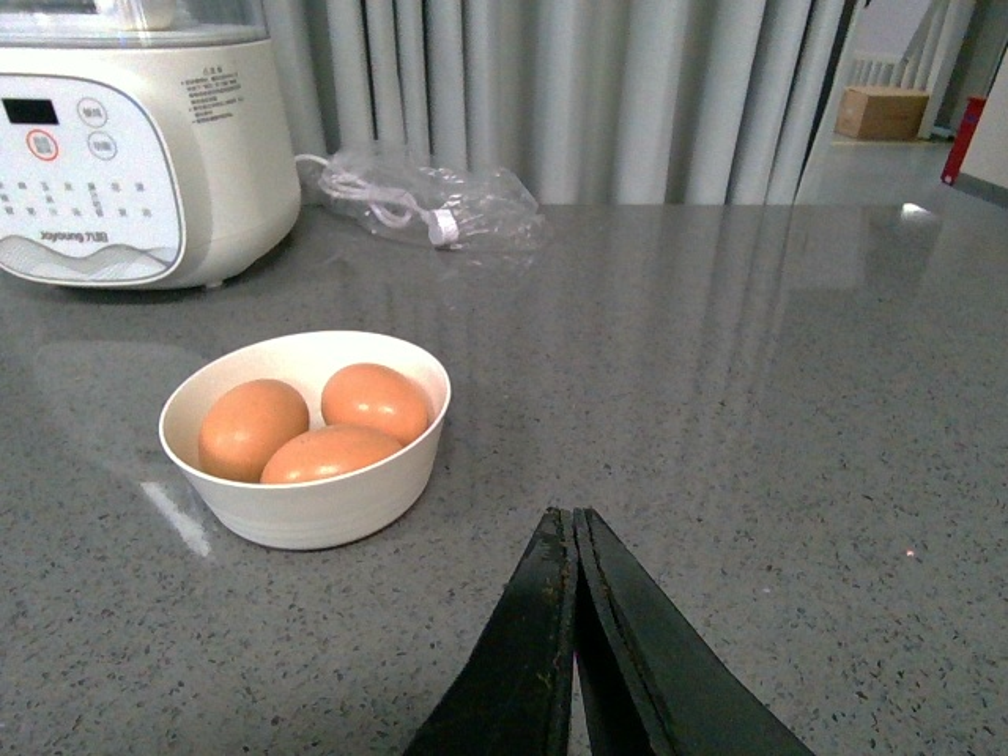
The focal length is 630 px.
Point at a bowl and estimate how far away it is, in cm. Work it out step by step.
Position in the image: (326, 512)
Edges: (161, 440), (438, 440)
Size in pixels = 438 - 161 = 277 px
Physical size ≈ 10.6 cm
Depth = focal length * physical size / size in pixels = 630 * 10.6 / 277 = 24.1 cm
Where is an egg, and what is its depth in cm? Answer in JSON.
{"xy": [369, 394], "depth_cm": 27.7}
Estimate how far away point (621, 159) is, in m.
0.70
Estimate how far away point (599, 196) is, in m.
0.73
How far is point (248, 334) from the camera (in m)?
0.42
